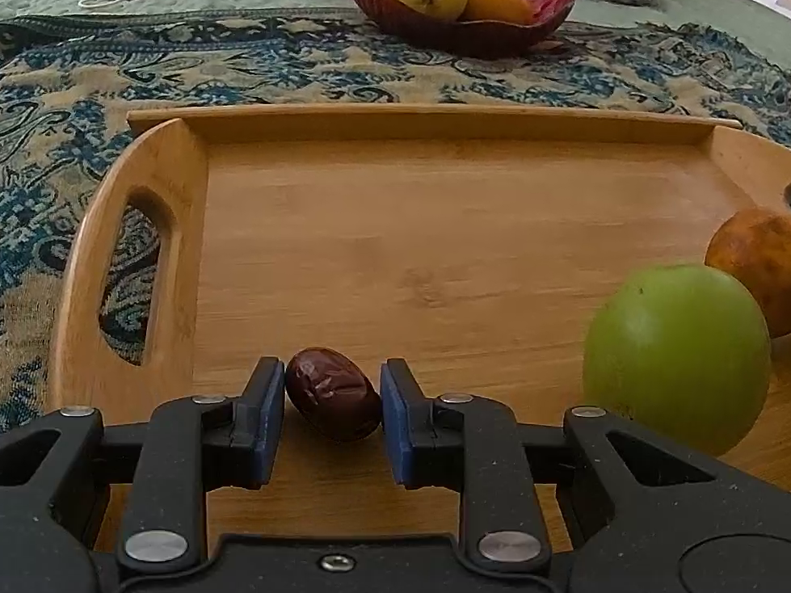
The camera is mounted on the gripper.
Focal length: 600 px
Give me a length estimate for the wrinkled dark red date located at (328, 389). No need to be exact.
3cm

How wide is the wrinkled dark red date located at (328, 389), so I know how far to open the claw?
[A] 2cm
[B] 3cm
A

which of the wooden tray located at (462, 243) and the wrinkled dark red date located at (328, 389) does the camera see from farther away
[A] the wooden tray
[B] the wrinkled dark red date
A

